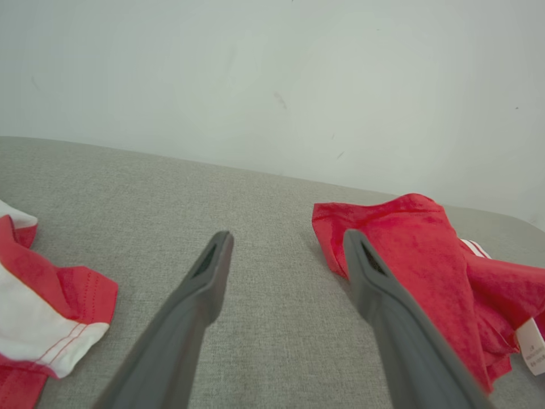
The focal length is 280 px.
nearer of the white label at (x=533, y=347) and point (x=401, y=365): point (x=401, y=365)
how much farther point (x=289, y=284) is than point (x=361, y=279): 149 mm
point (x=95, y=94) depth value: 483 mm
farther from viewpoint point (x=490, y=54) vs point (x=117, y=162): point (x=490, y=54)
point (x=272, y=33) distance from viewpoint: 466 mm
